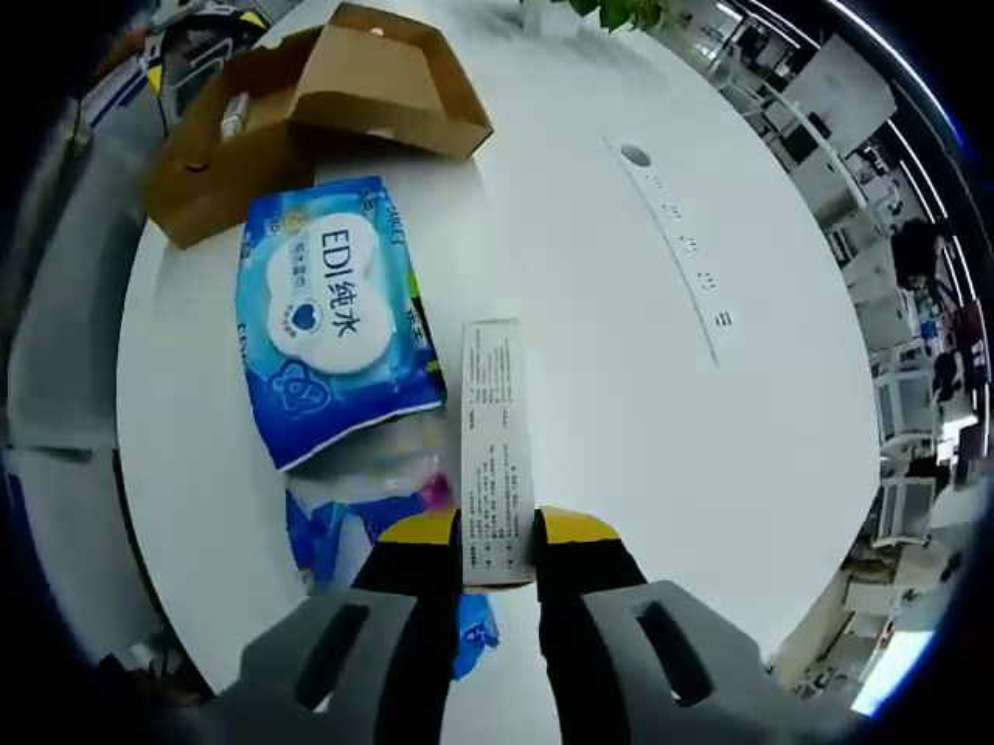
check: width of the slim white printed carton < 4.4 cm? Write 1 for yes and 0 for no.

1

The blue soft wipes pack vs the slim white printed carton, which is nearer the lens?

The slim white printed carton.

